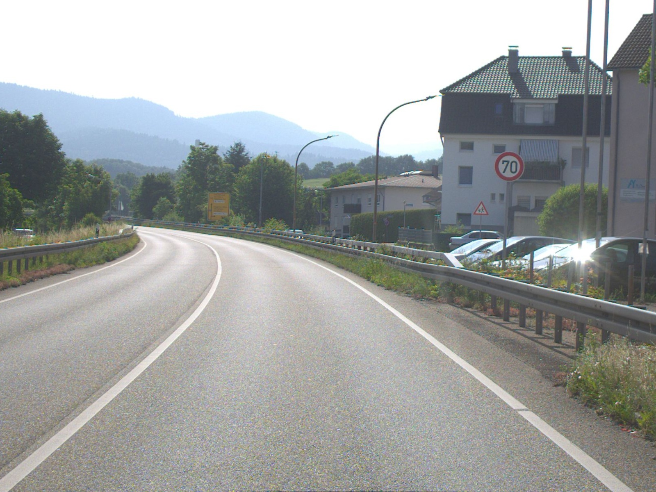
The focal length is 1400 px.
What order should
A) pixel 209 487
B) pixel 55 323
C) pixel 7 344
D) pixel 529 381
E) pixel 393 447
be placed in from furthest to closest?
pixel 55 323 > pixel 7 344 > pixel 529 381 > pixel 393 447 > pixel 209 487

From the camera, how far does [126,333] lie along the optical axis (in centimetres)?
1914

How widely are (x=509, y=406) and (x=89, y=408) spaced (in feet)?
11.4

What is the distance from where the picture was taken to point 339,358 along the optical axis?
1595 centimetres

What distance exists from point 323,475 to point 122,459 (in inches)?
53.8

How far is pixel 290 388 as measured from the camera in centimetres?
1310

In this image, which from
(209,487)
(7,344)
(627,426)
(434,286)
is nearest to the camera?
(209,487)

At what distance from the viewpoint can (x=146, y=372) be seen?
1410cm

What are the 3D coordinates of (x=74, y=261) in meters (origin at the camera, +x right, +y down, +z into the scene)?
(-7.73, 0.46, 42.84)

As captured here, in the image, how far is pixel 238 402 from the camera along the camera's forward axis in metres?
11.9

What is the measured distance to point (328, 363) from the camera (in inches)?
603

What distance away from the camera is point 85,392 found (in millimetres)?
12544

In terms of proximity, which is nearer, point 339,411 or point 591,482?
point 591,482

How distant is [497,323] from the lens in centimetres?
2177

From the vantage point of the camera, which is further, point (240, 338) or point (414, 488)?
point (240, 338)

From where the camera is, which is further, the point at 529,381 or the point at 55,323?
the point at 55,323

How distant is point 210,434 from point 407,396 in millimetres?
2788

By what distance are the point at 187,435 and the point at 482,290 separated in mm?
16652

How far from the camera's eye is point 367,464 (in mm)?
8986

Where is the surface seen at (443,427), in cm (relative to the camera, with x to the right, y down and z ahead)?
(87, 136, 1060)

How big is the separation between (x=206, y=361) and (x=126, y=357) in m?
0.93

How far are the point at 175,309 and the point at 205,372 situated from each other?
389 inches

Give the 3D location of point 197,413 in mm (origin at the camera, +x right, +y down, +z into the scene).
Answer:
(-1055, 1335, 11316)
